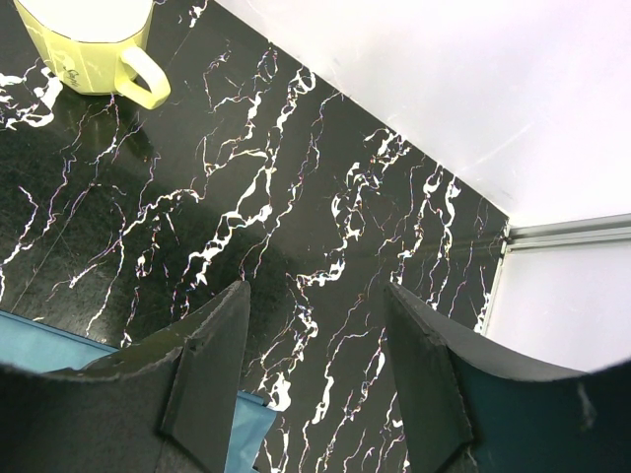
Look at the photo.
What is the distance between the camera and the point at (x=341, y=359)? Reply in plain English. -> The point at (x=341, y=359) is at a depth of 0.442 m.
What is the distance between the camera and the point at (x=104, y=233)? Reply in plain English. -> The point at (x=104, y=233) is at a depth of 0.345 m.
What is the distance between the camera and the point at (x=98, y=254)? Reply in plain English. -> The point at (x=98, y=254) is at a depth of 0.341 m.
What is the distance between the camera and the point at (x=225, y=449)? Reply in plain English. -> The point at (x=225, y=449) is at a depth of 0.114 m.
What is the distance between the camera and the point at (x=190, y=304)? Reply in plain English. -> The point at (x=190, y=304) is at a depth of 0.373 m.
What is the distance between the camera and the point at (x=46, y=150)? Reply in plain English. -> The point at (x=46, y=150) is at a depth of 0.331 m.
